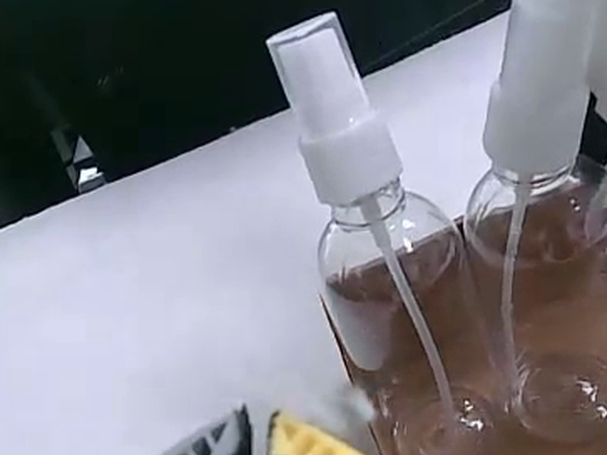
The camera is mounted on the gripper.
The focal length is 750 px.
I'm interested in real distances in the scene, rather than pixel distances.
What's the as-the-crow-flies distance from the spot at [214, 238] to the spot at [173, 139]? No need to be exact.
32 centimeters
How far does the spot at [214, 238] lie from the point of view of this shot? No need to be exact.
39 centimeters
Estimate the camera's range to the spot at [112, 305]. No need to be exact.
37 centimeters
